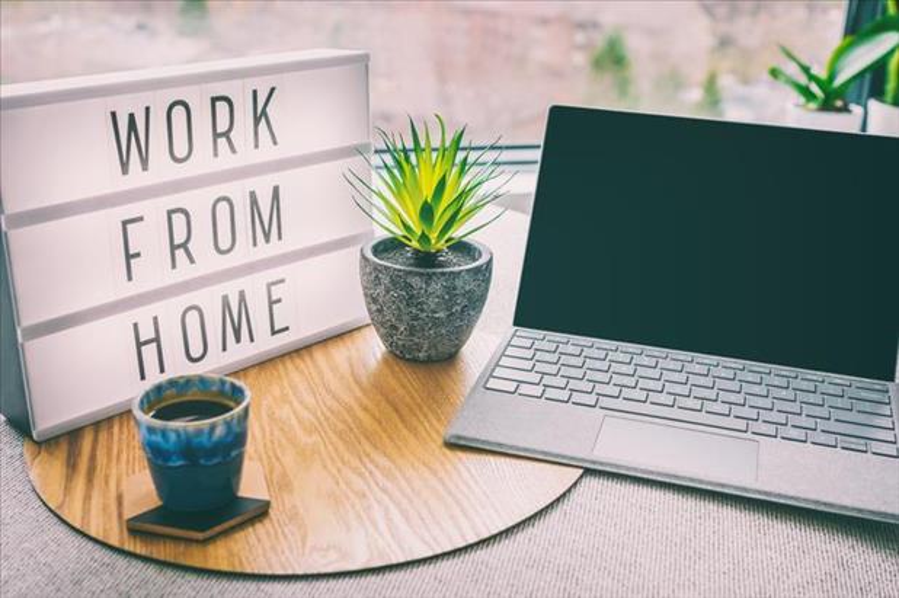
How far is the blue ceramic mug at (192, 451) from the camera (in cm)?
67.9
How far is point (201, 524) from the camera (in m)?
0.687
